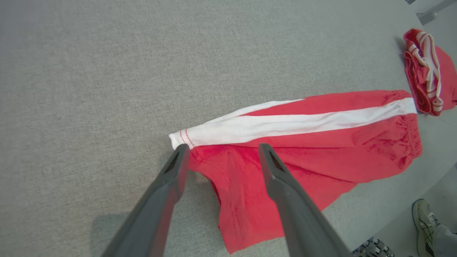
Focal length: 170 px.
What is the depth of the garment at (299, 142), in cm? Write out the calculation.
Real size ≈ 14.5 cm
Edge pixels: (285, 101), (323, 209)
Size in pixels = √((323 - 285)² + (209 - 101)²) = 114 px
Distance from the camera = focal length × real size / size in pixels = 170 × 14.5 / 114 = 21.6 cm
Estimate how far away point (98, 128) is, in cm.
16.7
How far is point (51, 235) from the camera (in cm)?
14.4
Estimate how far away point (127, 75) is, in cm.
18.3
